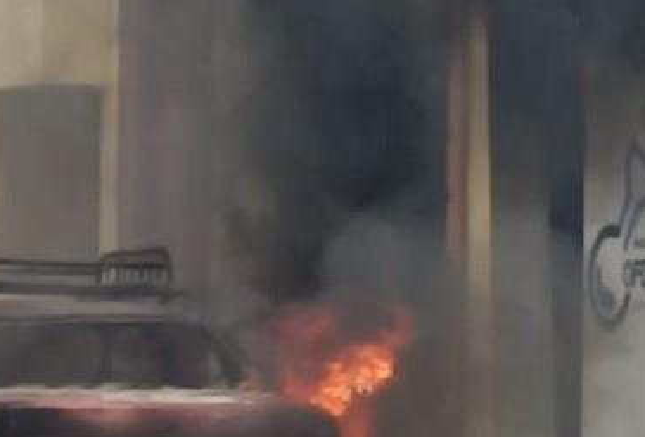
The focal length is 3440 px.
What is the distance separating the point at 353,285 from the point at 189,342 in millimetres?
3336

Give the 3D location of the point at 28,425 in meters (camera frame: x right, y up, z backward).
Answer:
(-1.40, -0.99, -16.29)

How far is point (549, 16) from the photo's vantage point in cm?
2087

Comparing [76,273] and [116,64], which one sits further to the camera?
[116,64]

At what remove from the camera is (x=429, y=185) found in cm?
2207

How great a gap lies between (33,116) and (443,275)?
584cm

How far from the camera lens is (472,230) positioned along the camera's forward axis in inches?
852

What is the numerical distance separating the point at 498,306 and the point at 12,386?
517 cm

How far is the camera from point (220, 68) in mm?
22720

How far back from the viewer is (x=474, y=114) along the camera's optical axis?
71.4 ft

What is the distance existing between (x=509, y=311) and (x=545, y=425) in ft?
2.75

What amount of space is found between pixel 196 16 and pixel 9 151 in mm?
3783

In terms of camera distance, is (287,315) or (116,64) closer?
(287,315)

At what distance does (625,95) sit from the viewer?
70.4ft

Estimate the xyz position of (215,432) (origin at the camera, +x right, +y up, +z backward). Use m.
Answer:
(-0.51, -1.03, -16.44)

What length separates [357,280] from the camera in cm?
2114

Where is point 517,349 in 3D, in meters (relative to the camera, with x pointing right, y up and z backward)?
(1.24, -0.83, -21.82)

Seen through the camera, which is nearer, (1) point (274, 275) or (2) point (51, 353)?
(2) point (51, 353)

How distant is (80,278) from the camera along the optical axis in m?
23.2

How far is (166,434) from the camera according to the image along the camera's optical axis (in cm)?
1641

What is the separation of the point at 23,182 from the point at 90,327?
28.6 ft
